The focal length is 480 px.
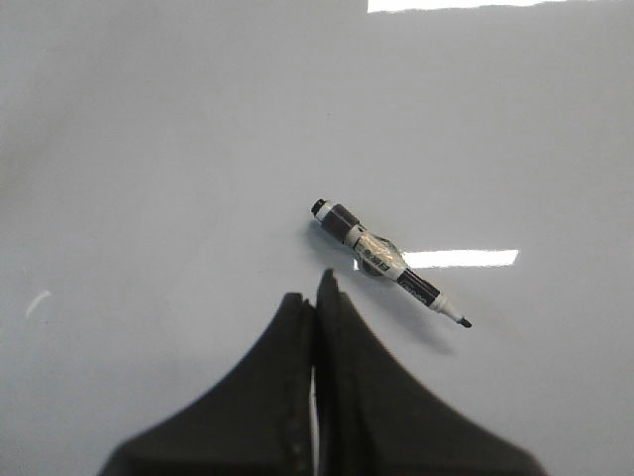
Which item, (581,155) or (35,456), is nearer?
(35,456)

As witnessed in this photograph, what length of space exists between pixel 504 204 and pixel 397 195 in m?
0.08

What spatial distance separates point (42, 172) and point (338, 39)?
0.26 m

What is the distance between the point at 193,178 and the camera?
38.2cm

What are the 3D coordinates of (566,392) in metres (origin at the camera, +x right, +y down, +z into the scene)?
(0.176, 0.125, 0.347)

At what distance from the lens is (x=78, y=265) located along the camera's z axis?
37.0cm

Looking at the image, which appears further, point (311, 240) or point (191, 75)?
point (191, 75)

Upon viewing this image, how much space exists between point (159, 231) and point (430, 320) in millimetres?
215

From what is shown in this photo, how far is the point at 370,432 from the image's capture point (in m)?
0.06

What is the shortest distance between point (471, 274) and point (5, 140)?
1.242 feet

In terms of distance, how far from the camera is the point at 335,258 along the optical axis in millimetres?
369

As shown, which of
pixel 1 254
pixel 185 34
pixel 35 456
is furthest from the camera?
pixel 185 34

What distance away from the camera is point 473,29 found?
0.40 metres

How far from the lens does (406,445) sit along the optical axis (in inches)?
2.38

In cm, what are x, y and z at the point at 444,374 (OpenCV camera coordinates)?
(9.1, 11.4, 35.1)

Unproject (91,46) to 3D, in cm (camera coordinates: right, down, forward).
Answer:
(-18.7, -14.0, 40.6)

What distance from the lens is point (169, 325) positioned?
0.36 meters

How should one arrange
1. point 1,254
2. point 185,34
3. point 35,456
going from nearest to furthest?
1. point 35,456
2. point 1,254
3. point 185,34

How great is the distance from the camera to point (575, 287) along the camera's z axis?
1.183 ft

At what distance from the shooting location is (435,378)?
35.1cm

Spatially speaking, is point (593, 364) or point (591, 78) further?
point (591, 78)

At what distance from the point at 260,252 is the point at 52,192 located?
169 millimetres

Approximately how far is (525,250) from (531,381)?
9.4cm
